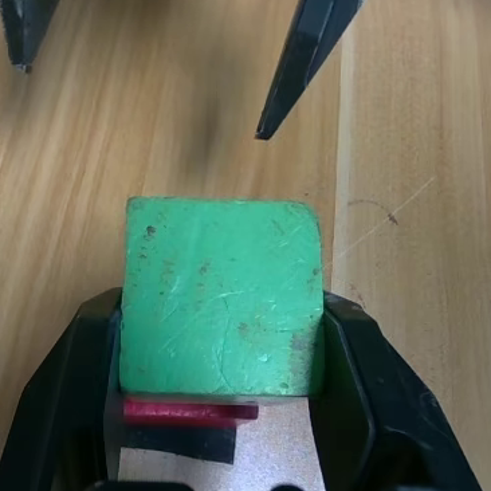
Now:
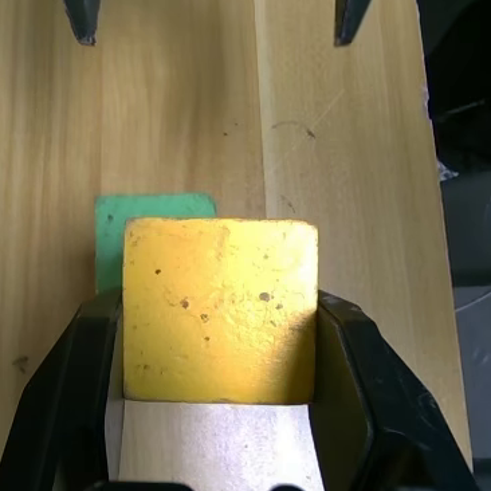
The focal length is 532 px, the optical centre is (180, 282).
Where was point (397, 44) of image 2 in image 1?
out of view
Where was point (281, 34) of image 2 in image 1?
[368, 106]
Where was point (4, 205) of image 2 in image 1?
[12, 235]
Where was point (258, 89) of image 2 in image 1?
[336, 159]
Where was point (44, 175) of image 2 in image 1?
[68, 209]
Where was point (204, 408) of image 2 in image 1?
out of view
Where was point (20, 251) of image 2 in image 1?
[18, 294]
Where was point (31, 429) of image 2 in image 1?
on the gripper
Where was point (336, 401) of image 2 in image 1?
on the gripper
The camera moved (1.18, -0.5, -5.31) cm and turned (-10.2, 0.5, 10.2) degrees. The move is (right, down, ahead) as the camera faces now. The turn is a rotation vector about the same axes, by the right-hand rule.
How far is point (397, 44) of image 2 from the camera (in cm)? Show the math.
In image 1: out of view, so can't triangulate
Depth by eye ≈ 27.4 cm
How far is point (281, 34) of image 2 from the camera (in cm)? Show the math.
In image 1: (368, 106)
Lens distortion: small
With the camera's turn undone = (368, 106) rotated by (10.2, -0.5, -10.2) degrees = (333, -40)
Parallax in y = -40 − 34 = -74 px
Pixels from centre = -40 − 282 = -322 px
Depth = (focal length × move down − pixels from centre × move ahead) / parallax = (532 × (-0.5) − (-322) × (-5.31)) / (-74) = (-266 − 1709.82) / (-74) = -1975.82 / (-74) = 26.7 cm
